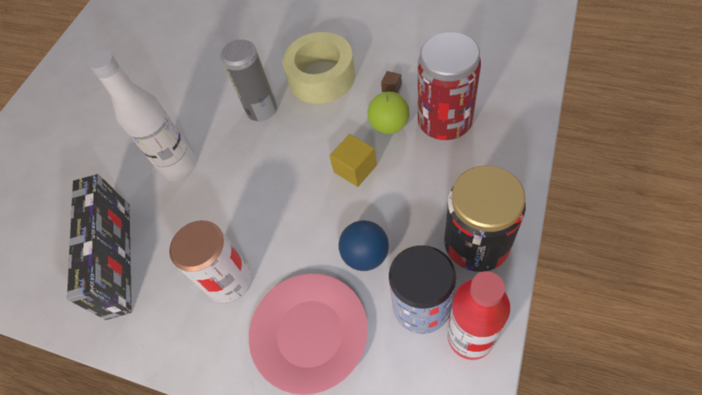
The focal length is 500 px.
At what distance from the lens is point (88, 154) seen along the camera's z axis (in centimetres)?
83.6

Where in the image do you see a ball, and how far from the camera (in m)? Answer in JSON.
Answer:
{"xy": [363, 245], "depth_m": 0.626}

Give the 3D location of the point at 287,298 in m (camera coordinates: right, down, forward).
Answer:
(-0.083, 0.133, 0.659)

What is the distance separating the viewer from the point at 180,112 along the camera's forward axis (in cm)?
86.0

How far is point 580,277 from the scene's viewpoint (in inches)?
51.29

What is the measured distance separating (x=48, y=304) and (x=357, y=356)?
1.466 feet

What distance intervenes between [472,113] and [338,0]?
0.391 meters

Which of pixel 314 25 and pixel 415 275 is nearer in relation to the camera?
pixel 415 275

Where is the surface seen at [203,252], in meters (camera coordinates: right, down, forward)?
(-0.171, 0.064, 0.580)

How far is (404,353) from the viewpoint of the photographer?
617 mm

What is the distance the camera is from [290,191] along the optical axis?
2.473 ft

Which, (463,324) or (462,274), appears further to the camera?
(462,274)

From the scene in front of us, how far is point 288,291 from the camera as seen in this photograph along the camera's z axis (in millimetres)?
661

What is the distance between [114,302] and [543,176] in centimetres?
60.6

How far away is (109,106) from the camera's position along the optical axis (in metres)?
0.886

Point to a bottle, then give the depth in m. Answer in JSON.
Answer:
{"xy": [144, 120], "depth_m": 0.669}

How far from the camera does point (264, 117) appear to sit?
81.8cm

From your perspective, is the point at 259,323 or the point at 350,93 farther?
the point at 350,93

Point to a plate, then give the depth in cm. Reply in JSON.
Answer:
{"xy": [308, 334], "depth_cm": 63.8}

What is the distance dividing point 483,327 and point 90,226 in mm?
506
